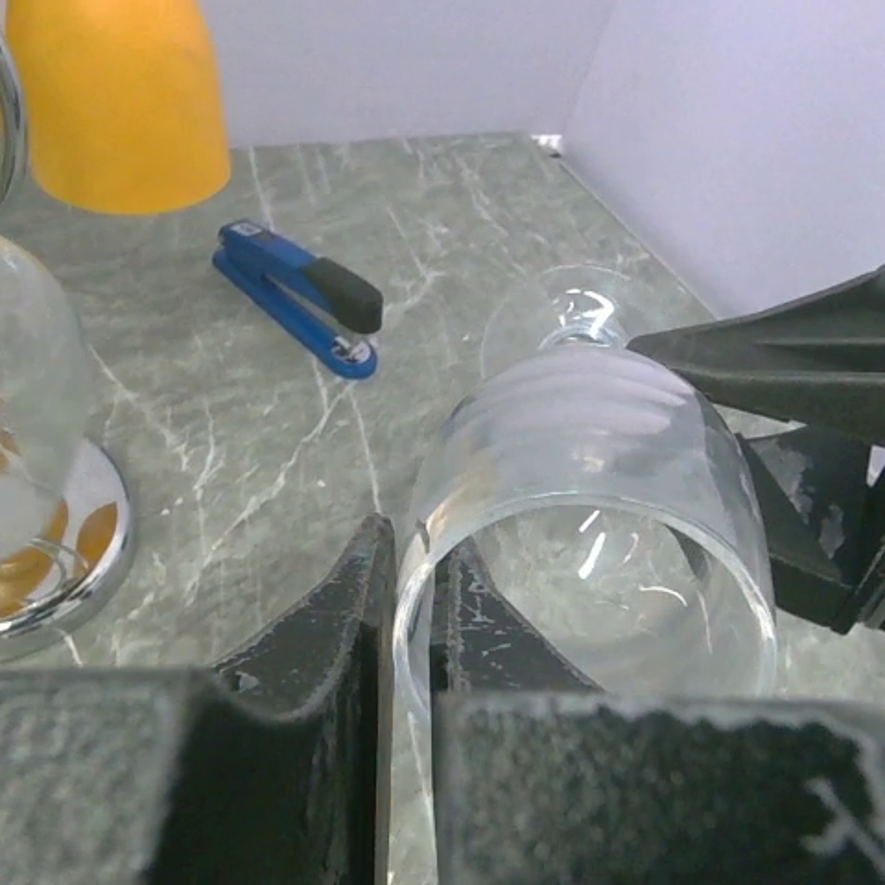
The estimated depth of the blue stapler from the camera is 55.1 centimetres.
The longest side of the blue stapler is approximately 13.5 centimetres.
